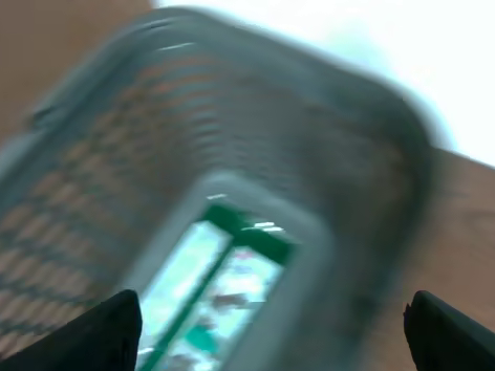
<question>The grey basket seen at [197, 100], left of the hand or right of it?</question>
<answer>left</answer>
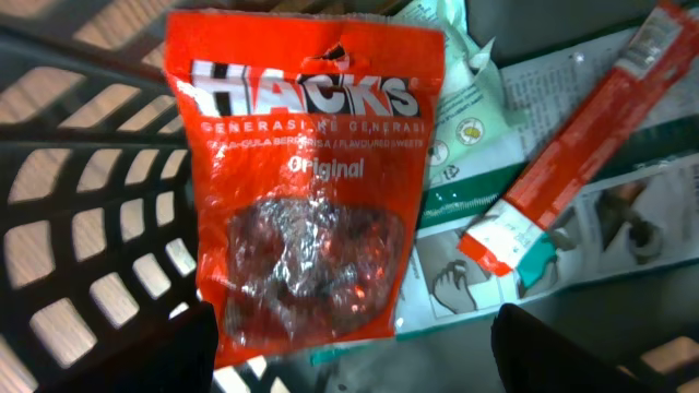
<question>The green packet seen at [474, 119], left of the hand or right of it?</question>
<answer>right</answer>
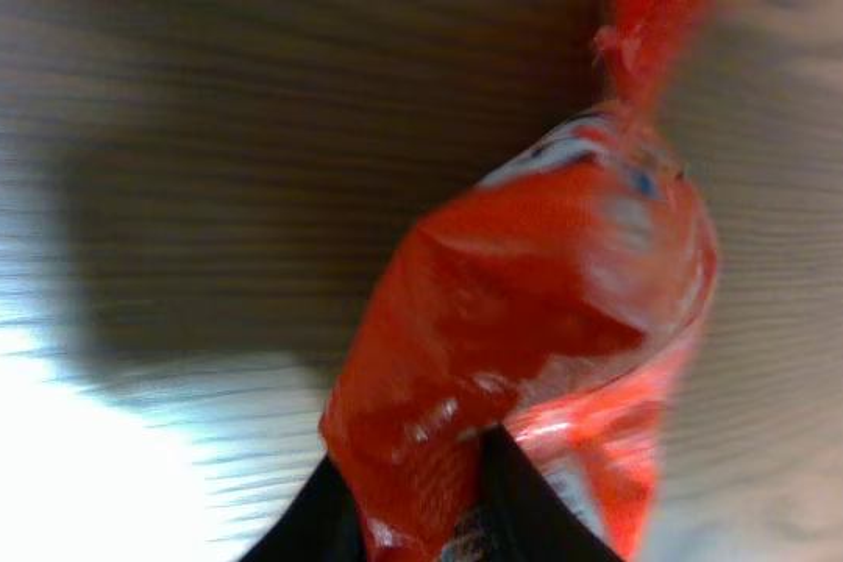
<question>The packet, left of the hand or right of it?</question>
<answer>right</answer>
